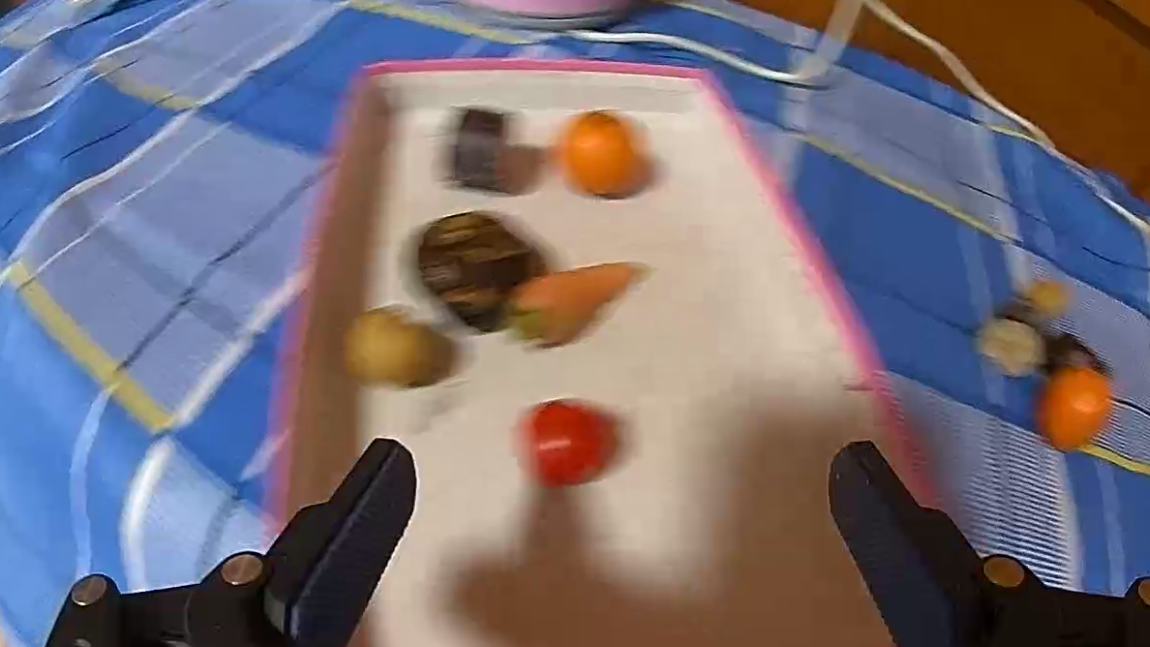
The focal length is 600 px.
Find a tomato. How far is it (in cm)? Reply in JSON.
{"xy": [567, 443], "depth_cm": 16.5}
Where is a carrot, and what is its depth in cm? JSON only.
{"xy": [572, 295], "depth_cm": 20.9}
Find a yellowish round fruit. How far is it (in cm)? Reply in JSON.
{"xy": [394, 346], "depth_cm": 17.7}
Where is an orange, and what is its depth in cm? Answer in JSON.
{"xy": [1073, 403], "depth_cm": 21.3}
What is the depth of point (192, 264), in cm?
21.0
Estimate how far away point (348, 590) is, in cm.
7.4
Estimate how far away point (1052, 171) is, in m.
0.405
